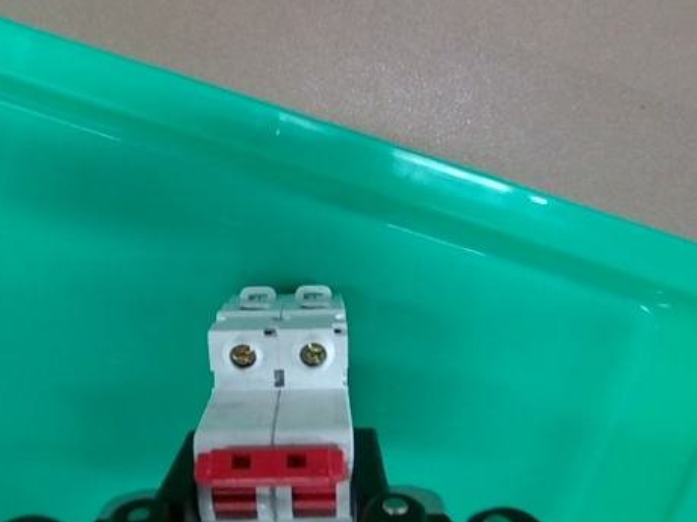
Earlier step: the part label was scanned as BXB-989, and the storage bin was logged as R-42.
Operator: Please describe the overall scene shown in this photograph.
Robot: A white circuit breaker with a red switch bar and two visible screws is positioned over a green tray with a raised rim. Black gripper parts are visible at the bottom edge on either side of the breaker. A plain greyish-brown surface lies beyond the tray.
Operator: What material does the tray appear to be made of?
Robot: The tray appears to be made of smooth, glossy plastic.
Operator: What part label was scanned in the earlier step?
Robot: BXB-989
Operator: Which has the larger depth value, the surface at 389,495 or the surface at 427,261?
Robot: the surface at 427,261
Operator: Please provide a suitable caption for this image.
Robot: A white circuit breaker with a red switch sits between black gripper parts above a green tray.
Operator: Taking the breaker seen at 278,466 as the reference, how far behind it is the surface at 138,126 in depth?
Robot: 4.3 cm
